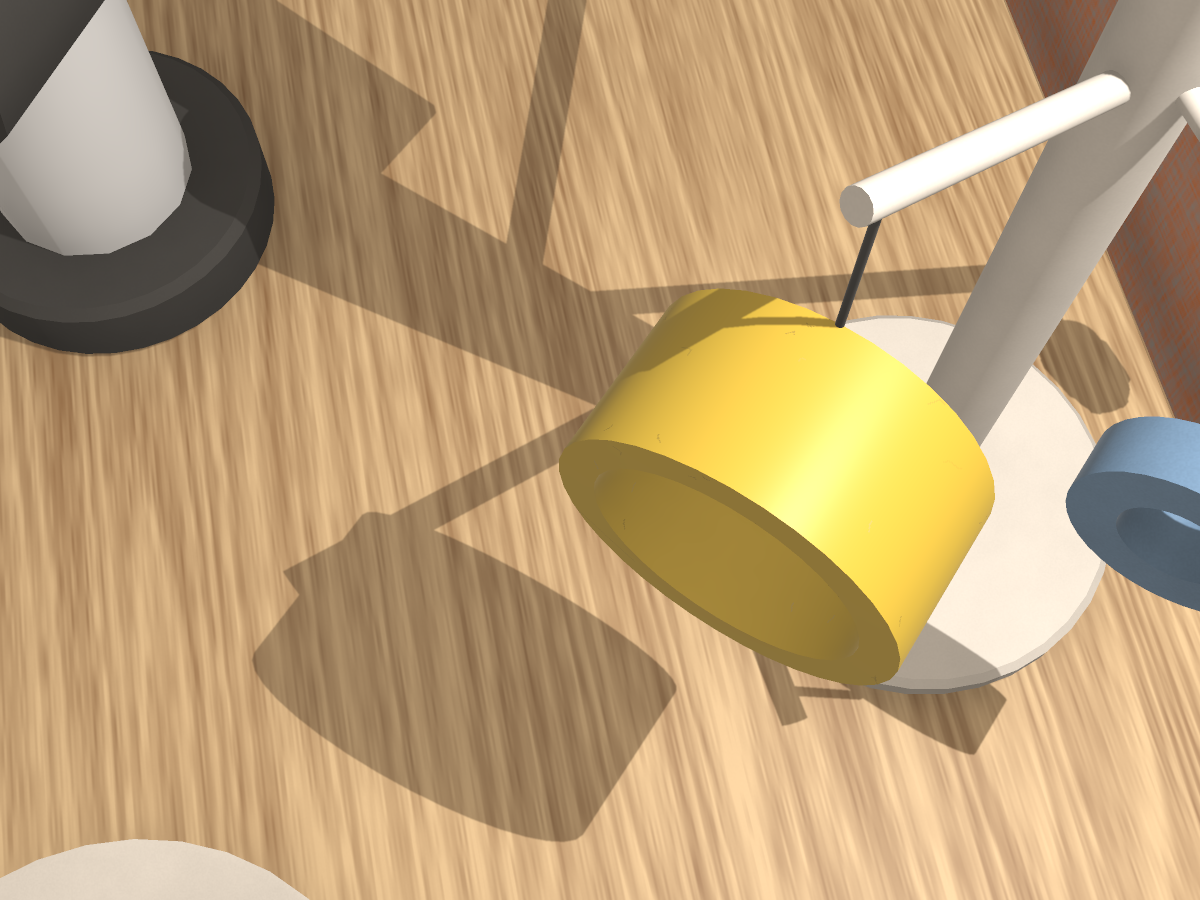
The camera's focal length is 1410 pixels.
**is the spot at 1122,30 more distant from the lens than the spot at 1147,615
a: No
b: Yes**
a: No

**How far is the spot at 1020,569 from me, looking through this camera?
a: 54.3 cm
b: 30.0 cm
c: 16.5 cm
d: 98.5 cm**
a: 54.3 cm

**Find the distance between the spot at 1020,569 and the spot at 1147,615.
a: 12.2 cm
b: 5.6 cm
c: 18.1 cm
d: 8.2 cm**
b: 5.6 cm

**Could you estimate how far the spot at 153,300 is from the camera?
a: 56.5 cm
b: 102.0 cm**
a: 56.5 cm

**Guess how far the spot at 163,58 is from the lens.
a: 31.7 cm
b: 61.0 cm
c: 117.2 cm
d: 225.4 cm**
b: 61.0 cm

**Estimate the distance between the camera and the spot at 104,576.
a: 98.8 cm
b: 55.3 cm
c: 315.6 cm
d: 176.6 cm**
b: 55.3 cm

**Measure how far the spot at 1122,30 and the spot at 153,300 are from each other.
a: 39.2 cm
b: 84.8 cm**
a: 39.2 cm

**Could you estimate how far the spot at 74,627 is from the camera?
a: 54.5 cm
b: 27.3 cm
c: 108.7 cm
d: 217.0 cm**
a: 54.5 cm

